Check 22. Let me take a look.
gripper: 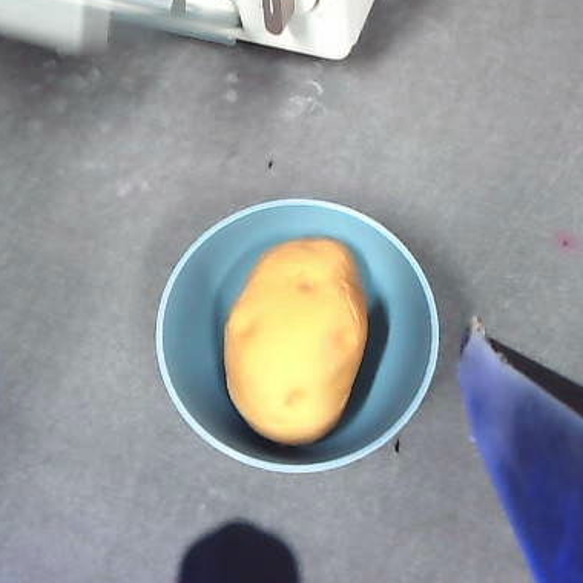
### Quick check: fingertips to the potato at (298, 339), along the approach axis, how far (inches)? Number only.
5.3

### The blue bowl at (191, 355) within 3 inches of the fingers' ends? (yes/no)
no

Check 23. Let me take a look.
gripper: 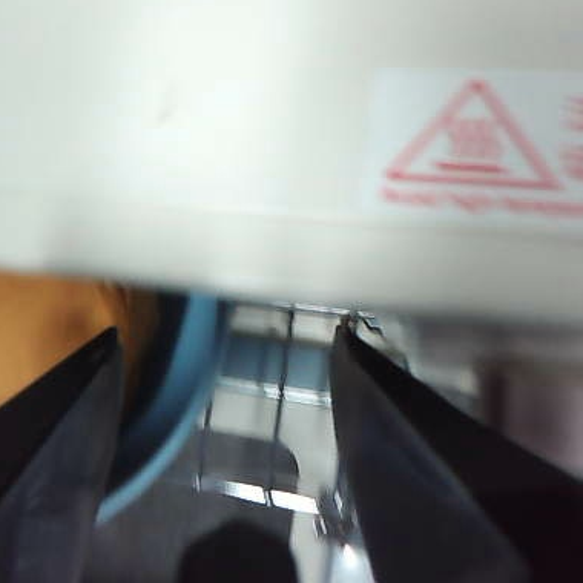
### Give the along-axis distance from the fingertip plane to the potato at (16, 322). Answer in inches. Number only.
1.6

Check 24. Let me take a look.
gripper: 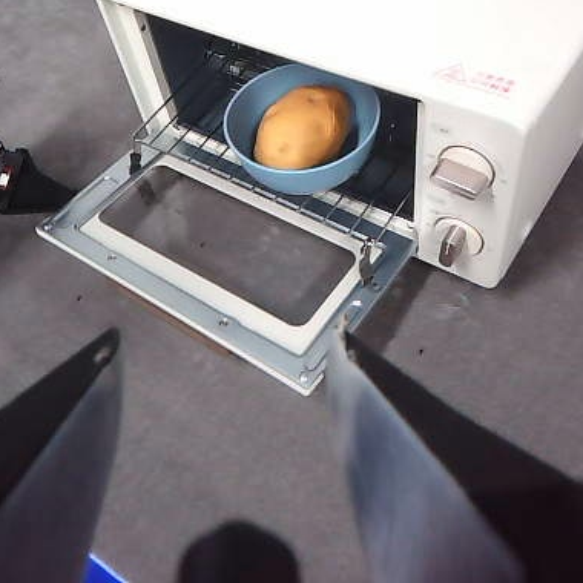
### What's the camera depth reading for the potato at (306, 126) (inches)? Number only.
20.2

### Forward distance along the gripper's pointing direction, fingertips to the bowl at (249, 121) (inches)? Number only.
17.0

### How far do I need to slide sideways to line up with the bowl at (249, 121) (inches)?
right by 0.7

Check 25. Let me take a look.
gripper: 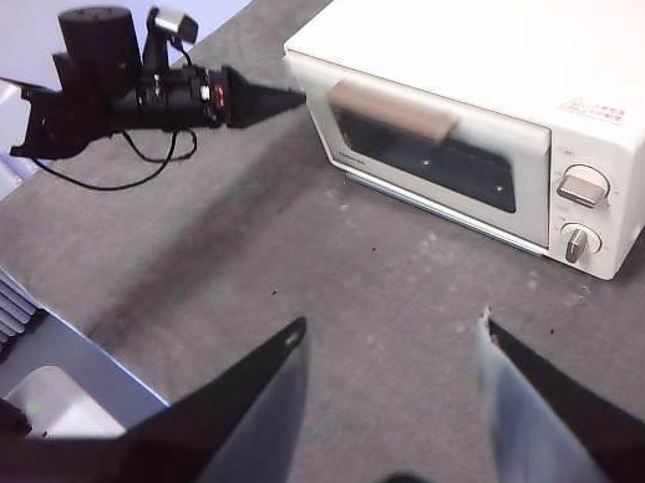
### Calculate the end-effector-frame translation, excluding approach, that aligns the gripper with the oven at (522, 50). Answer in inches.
right by 4.4 / up by 1.4

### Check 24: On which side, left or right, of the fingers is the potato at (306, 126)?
right

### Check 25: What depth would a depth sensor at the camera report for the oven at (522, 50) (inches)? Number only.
19.3

